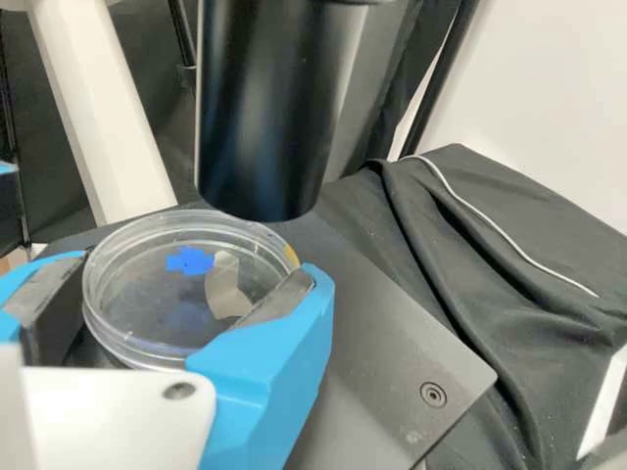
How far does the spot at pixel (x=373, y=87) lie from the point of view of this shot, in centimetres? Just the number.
93.0
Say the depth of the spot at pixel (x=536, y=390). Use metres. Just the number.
0.462
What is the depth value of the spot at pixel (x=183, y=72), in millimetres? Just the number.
521
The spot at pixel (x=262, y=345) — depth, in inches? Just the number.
3.3
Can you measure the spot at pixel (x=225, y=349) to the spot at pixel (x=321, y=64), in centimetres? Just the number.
7.3
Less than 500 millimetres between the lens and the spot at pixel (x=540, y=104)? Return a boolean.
false
